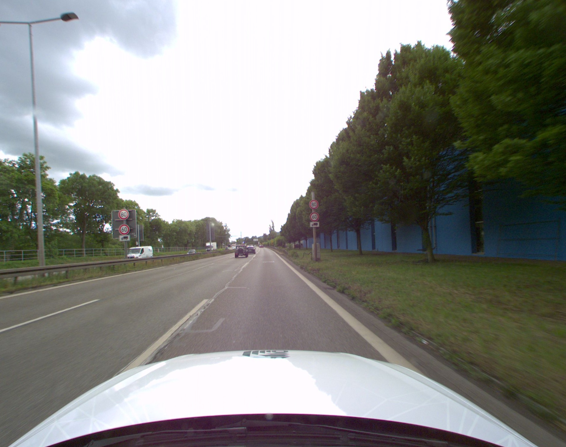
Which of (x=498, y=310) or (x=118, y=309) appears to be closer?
(x=498, y=310)

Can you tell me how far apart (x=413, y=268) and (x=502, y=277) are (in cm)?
368

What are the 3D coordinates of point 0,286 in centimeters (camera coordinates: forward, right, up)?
(883, -987, -214)

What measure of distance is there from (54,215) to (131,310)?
39651mm

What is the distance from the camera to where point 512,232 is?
1834cm

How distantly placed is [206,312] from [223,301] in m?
1.27

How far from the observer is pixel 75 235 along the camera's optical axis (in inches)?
1814

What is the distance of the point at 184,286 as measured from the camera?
10.4 metres

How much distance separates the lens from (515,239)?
712 inches

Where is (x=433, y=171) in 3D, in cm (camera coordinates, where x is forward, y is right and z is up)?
(1447, 724, 244)

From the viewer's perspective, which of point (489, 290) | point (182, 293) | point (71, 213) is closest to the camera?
point (489, 290)

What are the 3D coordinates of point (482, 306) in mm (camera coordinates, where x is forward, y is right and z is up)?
(5858, 3986, -1683)

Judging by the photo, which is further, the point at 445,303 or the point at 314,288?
the point at 314,288

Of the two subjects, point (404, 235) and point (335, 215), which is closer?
point (335, 215)

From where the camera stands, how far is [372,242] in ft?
134

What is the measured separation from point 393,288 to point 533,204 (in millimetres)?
14017

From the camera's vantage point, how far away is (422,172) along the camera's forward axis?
49.9ft

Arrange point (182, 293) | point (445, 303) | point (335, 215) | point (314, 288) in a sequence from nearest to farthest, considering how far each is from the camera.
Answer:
point (445, 303) < point (182, 293) < point (314, 288) < point (335, 215)

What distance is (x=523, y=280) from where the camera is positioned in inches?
351

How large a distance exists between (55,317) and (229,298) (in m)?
4.13

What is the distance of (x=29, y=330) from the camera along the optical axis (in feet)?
15.7

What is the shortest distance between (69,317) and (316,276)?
10.5m

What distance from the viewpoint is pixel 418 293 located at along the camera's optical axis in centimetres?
739
